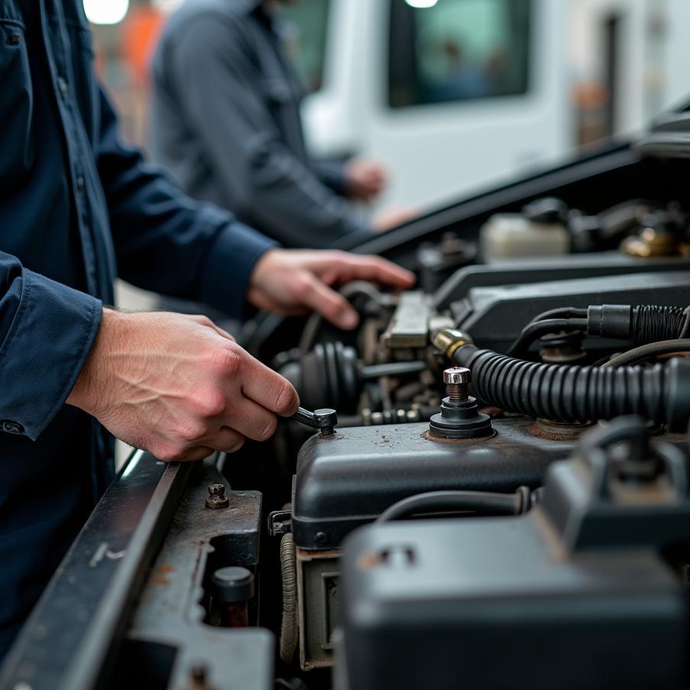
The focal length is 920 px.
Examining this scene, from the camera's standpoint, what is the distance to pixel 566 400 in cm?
83

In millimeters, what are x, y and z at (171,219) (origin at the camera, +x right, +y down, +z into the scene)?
(-295, -213, 1555)

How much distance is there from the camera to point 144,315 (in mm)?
966

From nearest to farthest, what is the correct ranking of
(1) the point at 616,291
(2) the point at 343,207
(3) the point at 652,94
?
(1) the point at 616,291, (2) the point at 343,207, (3) the point at 652,94

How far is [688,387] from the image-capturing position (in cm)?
74

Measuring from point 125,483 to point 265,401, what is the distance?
0.55 feet

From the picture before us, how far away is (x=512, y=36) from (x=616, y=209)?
11.4 feet

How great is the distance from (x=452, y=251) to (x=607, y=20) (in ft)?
31.6

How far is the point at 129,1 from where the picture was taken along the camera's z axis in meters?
14.3

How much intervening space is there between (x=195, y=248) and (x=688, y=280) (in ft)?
2.61

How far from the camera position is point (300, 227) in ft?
8.41

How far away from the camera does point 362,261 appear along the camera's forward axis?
156cm

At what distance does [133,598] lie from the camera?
70 centimetres

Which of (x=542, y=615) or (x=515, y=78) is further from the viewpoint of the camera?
(x=515, y=78)

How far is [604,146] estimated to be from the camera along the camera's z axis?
187 centimetres

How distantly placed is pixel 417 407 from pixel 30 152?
559 mm

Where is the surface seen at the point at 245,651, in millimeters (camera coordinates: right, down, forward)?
(-69, 210, 627)

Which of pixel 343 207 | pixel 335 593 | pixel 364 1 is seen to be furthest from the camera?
pixel 364 1

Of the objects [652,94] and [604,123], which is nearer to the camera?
[652,94]

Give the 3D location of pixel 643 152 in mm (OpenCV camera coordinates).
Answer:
(489, -314, 1503)

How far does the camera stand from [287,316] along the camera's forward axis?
1.60 m

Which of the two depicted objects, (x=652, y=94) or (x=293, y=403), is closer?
(x=293, y=403)

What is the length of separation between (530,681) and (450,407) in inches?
14.3
